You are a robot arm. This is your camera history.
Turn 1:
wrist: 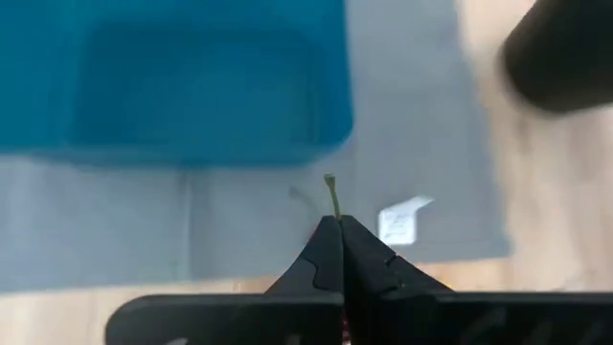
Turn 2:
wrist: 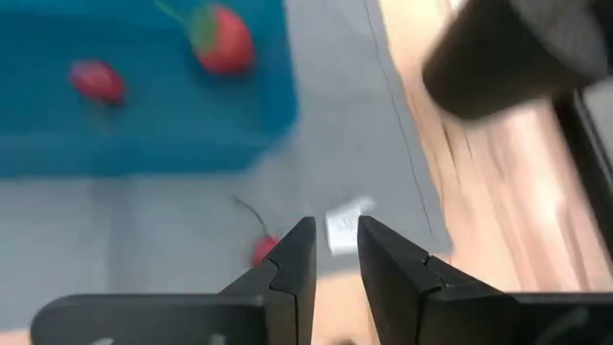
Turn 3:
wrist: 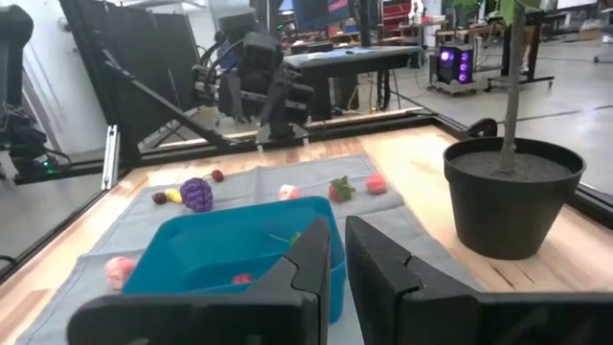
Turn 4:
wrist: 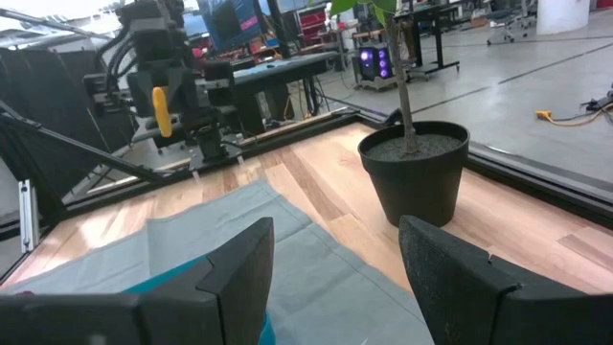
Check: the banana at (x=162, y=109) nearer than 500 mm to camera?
yes
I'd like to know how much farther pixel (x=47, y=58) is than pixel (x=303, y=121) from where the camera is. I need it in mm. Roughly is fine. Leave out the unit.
2618
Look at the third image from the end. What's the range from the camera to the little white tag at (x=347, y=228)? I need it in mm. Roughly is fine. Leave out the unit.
207
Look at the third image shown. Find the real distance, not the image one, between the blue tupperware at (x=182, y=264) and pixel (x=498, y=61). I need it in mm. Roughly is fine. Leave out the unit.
5555
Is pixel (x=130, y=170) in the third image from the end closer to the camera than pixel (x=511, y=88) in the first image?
yes
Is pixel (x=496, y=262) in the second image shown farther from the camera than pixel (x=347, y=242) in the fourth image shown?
no
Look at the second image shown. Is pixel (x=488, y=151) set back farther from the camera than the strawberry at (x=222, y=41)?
yes
